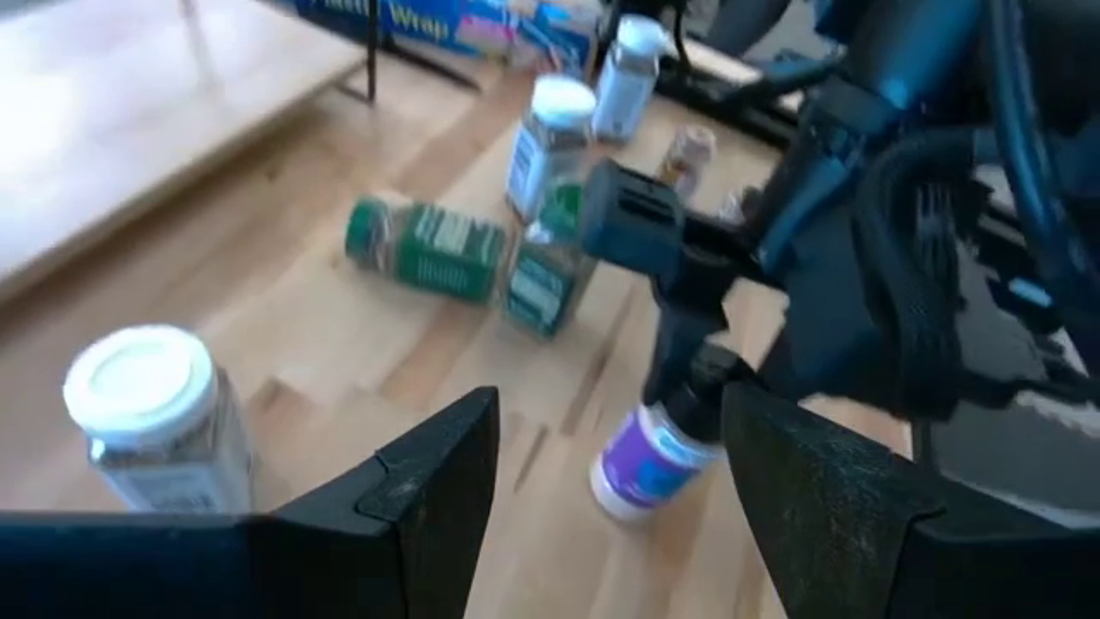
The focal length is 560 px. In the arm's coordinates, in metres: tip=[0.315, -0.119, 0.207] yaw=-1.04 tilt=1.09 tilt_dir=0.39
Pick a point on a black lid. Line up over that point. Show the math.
Black lid: at (693, 406)
Where the gripper would land: below the picture
Gap right in the picture ≈ 0.082 m
Gap up in the picture ≈ 0.076 m
Picture right, in the arm's axes = (cos(yaw), sin(yaw)) = (cos(-1.04), sin(-1.04)) = (0.506, -0.862)
Picture up, in the arm's axes = (-sin(yaw), cos(yaw)) = (0.862, 0.506)
Move = gap right * picture right + gap up * picture up = 0.082 * (0.506, -0.862) + 0.076 * (0.862, 0.506) = (0.107, -0.032) m
Goal = tip + move = (0.315, -0.119) + (0.107, -0.032) = (0.422, -0.151) m
Length of the move = sqrt(0.107^2 + (-0.032)^2) = 0.112 m
Lined up already (within 0.02 m)? 0.112 >= 0.02, so no
